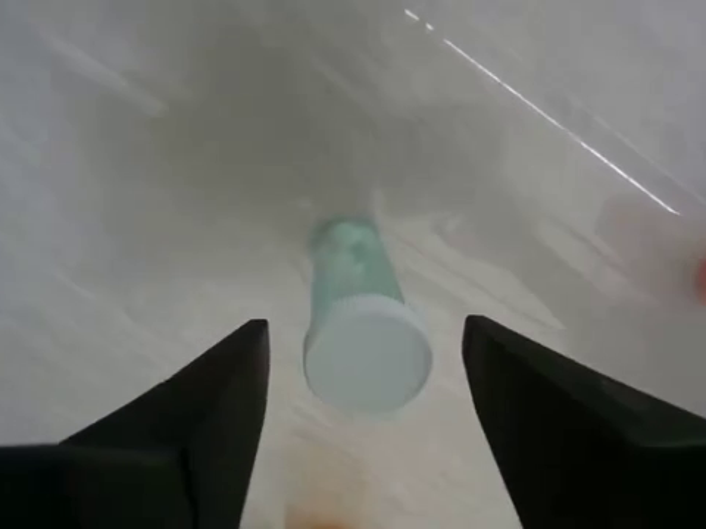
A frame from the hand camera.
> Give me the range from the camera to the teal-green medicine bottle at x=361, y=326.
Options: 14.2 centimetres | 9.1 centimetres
9.1 centimetres
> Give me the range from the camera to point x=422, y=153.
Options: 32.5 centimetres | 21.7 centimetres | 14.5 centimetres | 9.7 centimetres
14.5 centimetres
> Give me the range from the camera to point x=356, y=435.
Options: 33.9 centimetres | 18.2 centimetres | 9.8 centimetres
18.2 centimetres
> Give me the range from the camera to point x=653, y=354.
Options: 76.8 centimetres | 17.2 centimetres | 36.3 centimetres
17.2 centimetres
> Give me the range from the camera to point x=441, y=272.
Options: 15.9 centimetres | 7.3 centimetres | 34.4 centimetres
15.9 centimetres
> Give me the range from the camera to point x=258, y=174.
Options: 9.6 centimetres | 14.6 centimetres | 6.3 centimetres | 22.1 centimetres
14.6 centimetres
